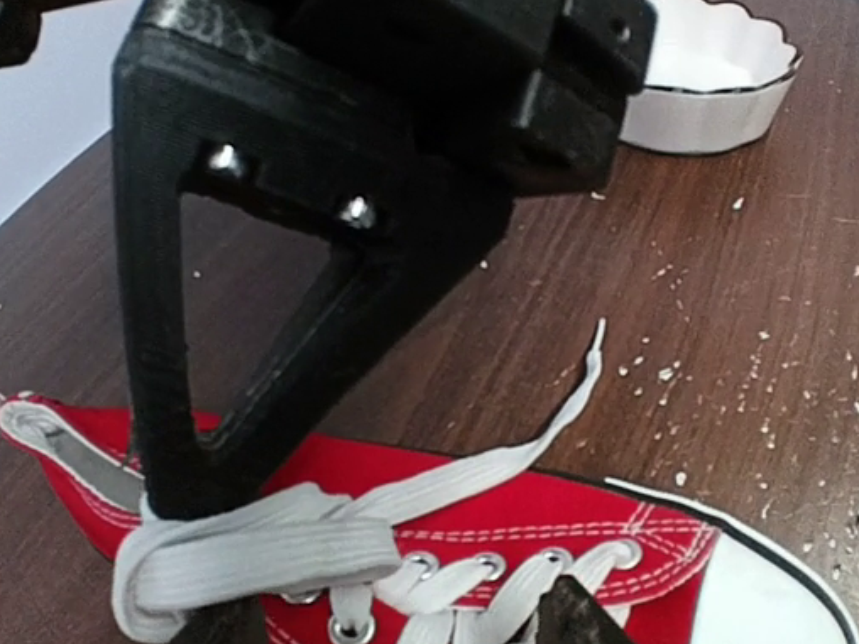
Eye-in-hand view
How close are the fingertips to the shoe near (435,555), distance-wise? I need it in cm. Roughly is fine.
4
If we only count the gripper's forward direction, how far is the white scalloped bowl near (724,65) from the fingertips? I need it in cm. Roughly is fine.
26
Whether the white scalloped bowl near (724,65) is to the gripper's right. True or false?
true
